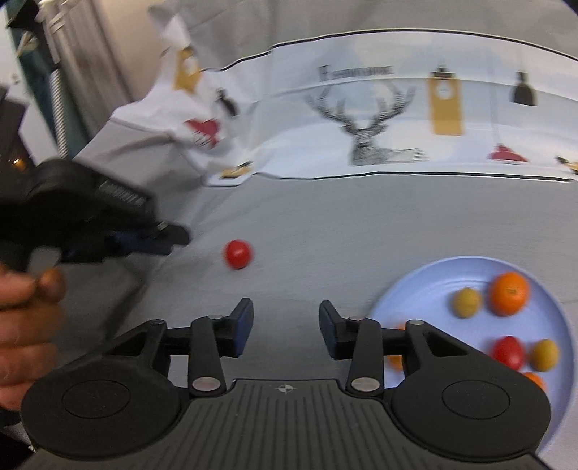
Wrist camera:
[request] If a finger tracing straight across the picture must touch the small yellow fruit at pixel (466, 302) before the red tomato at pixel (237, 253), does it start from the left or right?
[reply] Right.
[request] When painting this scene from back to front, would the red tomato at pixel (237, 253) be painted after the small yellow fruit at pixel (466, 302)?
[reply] No.
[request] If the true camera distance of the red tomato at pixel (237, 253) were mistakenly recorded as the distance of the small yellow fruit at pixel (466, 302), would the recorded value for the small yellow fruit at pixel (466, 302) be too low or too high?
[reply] Too high.
